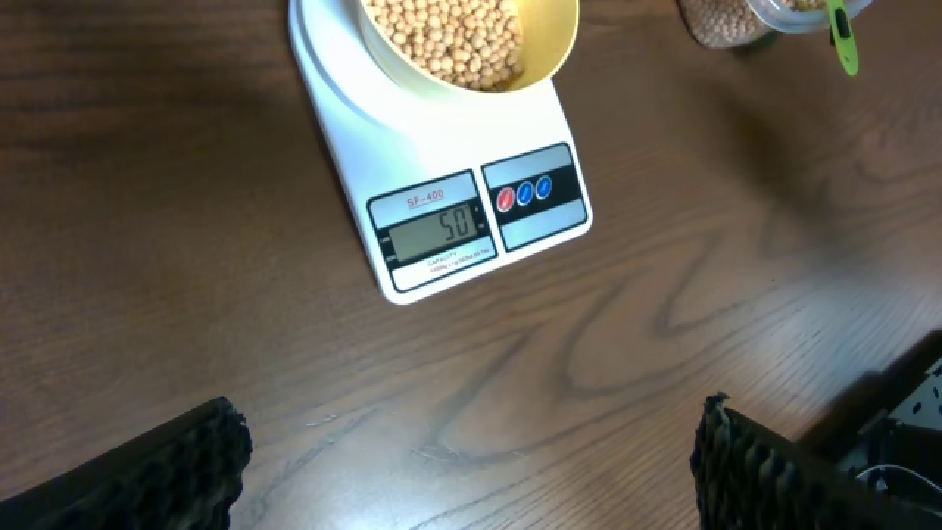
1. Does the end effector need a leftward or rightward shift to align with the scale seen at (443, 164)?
left
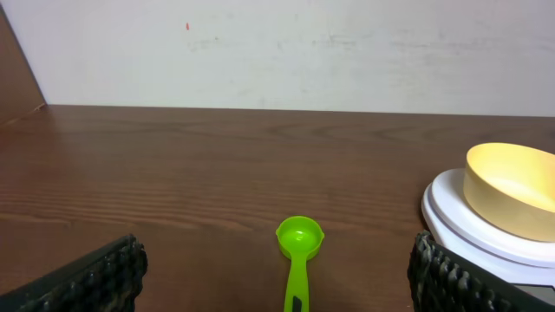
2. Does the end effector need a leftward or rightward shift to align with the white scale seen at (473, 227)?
right
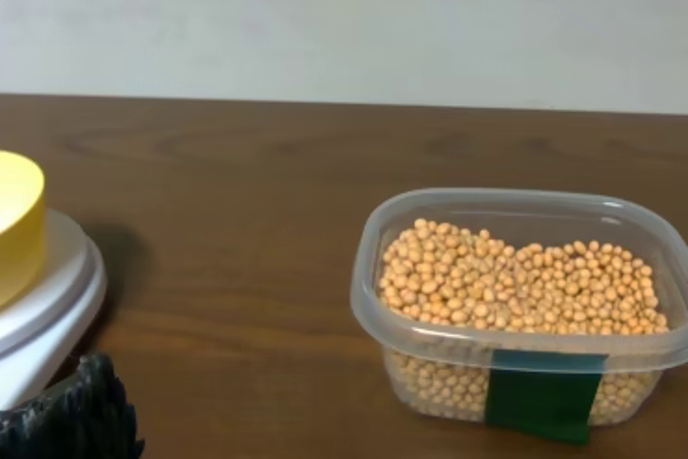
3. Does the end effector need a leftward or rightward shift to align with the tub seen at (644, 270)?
right
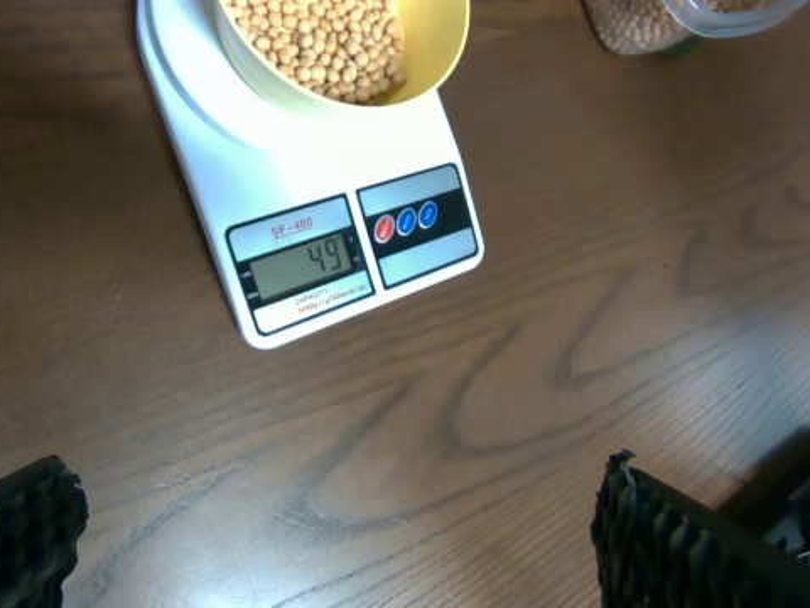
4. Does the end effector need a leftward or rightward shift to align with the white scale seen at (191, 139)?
left
